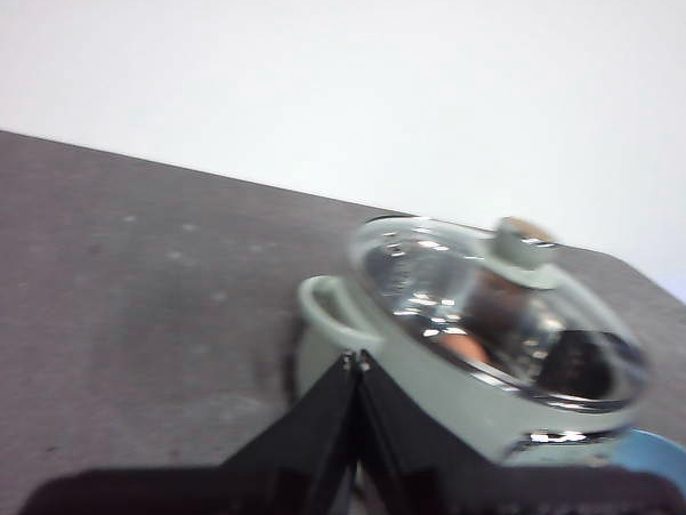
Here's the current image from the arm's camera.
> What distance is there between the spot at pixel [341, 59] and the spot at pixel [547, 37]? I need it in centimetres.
33.9 centimetres
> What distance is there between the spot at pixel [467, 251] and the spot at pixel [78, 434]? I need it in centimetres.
33.5 centimetres
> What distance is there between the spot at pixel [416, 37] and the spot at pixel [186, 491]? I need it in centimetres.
81.1 centimetres
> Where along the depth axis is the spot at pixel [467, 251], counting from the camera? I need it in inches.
18.6 inches
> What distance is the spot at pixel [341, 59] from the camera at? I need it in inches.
30.1 inches
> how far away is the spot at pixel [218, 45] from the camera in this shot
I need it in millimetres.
713 millimetres
